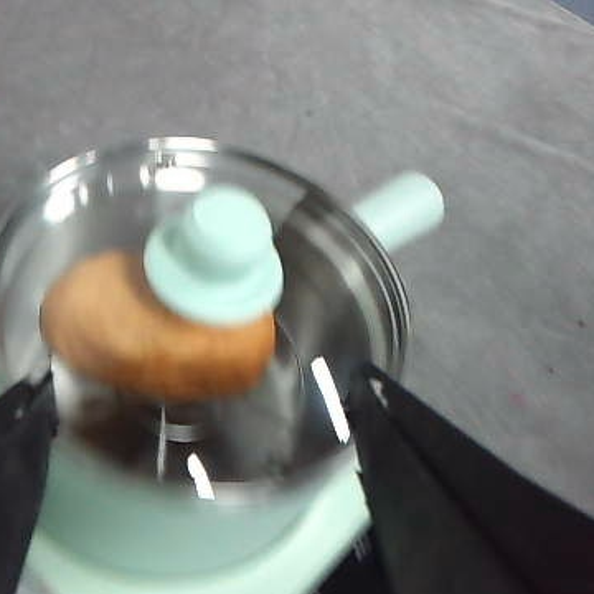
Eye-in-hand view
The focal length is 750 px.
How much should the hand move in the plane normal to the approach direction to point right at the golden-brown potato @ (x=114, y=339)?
3.3 cm left, then 6.8 cm down

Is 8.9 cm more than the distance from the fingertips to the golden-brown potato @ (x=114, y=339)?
Nope

